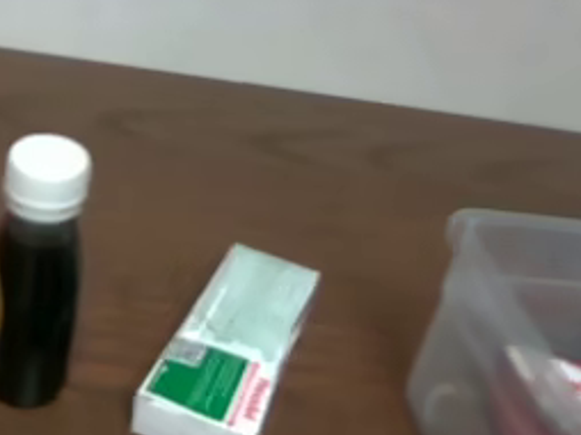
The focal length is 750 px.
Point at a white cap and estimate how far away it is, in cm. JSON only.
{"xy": [46, 179], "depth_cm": 26.2}
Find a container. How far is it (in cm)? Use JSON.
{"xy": [579, 289], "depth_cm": 37.9}
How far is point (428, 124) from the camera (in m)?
0.662
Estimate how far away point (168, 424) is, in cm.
29.8
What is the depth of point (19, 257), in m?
0.276
